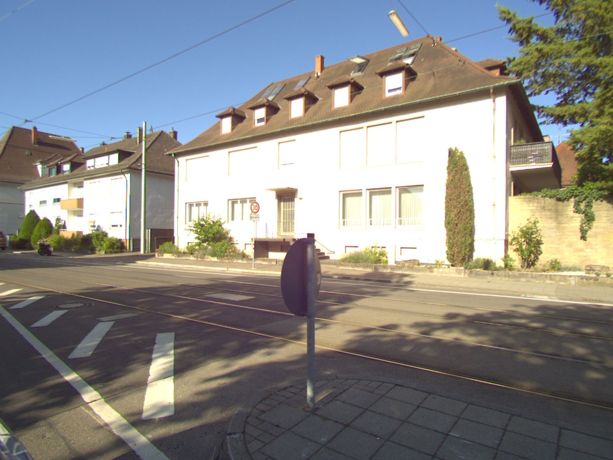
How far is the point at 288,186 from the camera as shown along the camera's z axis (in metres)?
21.2

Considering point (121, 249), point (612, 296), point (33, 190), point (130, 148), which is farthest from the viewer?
point (33, 190)

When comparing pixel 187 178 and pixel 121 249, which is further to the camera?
pixel 121 249

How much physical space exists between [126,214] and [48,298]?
85.8ft

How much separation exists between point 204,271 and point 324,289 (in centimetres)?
799

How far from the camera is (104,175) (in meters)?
34.6

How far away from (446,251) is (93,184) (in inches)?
1304

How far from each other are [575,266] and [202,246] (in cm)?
1989

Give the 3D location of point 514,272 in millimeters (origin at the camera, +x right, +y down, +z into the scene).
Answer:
(7358, 1456, 13840)

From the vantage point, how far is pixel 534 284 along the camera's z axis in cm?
1272

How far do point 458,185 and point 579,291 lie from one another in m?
5.83

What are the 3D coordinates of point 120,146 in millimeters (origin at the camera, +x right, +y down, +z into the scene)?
(-20924, -9169, 42323)

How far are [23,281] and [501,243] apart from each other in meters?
17.2

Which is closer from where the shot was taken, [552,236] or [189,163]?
[552,236]

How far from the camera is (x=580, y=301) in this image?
9.90 metres

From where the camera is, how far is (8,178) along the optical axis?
4978 cm

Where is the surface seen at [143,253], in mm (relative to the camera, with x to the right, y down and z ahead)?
(-12607, 1801, 29241)

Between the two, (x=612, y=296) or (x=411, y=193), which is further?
(x=411, y=193)

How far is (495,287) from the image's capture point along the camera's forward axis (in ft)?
40.1

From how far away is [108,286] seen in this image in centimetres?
1032

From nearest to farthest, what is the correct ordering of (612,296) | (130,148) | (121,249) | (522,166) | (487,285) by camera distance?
(612,296)
(487,285)
(522,166)
(121,249)
(130,148)

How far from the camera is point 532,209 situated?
16.1m

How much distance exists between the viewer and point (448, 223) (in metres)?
16.1
